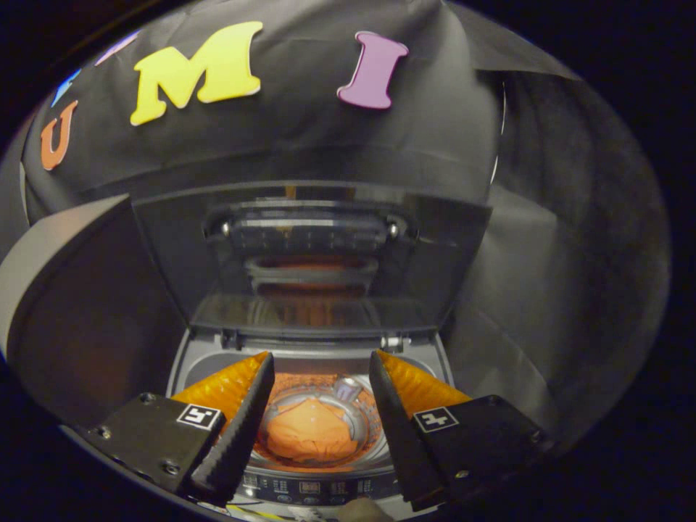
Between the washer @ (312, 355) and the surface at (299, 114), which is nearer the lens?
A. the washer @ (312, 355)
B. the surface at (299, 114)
A. the washer @ (312, 355)
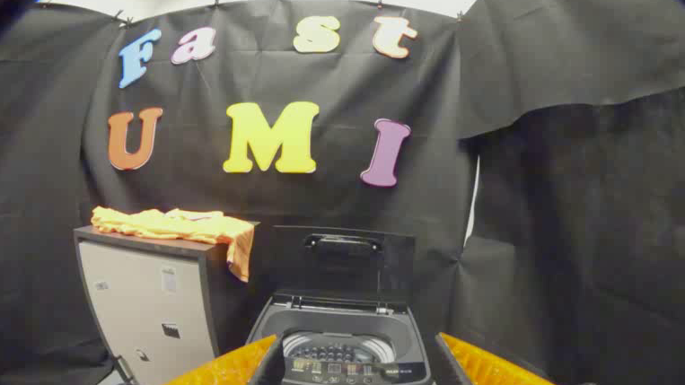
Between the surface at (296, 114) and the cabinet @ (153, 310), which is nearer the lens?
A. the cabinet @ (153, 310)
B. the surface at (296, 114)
A. the cabinet @ (153, 310)
